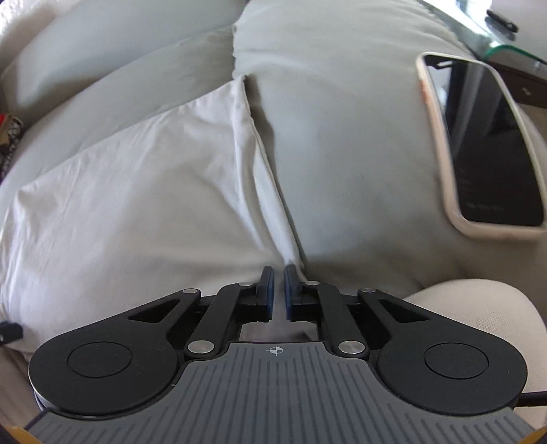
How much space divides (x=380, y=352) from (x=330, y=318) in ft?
0.063

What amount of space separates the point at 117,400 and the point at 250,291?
64mm

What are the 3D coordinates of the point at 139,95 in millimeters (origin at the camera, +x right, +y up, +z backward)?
(-205, 184, -299)

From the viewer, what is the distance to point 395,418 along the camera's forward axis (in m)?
0.035

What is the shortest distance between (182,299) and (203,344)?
0.026 metres

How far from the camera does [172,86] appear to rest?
0.295 m

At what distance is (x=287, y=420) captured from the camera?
0.038 meters

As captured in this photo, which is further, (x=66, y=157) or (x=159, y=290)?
(x=66, y=157)

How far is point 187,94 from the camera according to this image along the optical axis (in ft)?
0.926

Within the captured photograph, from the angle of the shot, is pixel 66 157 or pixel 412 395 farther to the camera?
pixel 66 157

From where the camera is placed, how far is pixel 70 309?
134 millimetres

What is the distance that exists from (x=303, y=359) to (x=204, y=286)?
0.375ft

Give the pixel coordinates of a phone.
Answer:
[488, 143]

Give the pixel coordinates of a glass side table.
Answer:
(513, 38)

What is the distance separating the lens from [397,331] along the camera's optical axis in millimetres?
64

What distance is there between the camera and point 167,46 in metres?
0.385

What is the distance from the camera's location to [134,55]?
393mm

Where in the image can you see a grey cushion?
(342, 154)

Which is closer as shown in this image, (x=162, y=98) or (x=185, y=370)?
(x=185, y=370)

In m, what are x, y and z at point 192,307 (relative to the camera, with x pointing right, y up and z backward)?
(-0.029, -0.029, -0.078)
